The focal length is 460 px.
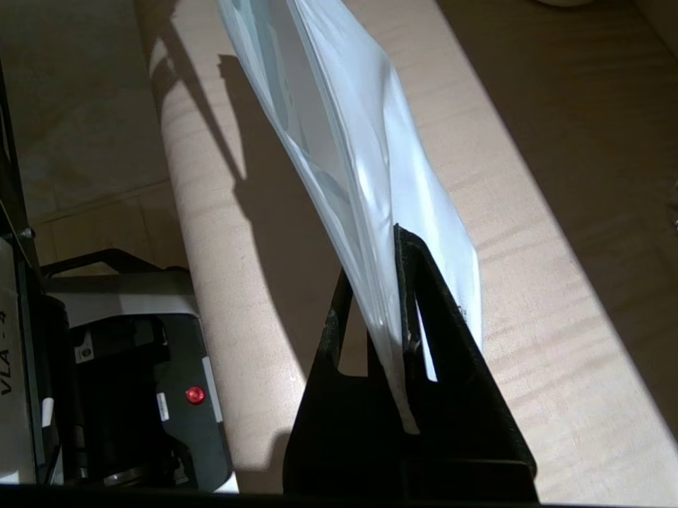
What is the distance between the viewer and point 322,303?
9.46 inches

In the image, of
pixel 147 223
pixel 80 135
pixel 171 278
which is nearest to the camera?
pixel 171 278

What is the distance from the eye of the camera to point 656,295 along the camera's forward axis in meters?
0.251

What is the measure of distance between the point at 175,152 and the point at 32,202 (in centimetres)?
102.0

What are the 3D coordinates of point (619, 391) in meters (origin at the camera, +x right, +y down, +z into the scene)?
(0.142, 0.070, 0.229)

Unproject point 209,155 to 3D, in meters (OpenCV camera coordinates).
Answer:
(-0.077, -0.059, 0.274)

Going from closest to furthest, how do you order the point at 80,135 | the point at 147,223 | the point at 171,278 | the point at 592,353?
the point at 592,353 → the point at 171,278 → the point at 147,223 → the point at 80,135

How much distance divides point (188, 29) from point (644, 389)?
0.348 meters

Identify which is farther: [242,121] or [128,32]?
[128,32]

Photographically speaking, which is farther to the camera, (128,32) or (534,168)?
(128,32)

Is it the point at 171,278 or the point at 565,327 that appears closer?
the point at 565,327

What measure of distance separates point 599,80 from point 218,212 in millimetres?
270

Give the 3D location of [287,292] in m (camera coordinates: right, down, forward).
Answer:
(-0.027, 0.020, 0.241)

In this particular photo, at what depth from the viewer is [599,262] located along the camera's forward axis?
10.11 inches

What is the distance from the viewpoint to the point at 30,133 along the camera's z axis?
1161 millimetres

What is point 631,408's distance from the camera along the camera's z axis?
0.226 metres

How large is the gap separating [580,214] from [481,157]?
0.067m

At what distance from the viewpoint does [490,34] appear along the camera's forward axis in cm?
32.1

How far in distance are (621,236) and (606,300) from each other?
0.142 ft

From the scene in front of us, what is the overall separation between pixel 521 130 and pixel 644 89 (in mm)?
102

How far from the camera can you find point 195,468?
0.671 metres

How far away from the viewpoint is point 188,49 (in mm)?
304

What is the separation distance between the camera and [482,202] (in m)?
0.268
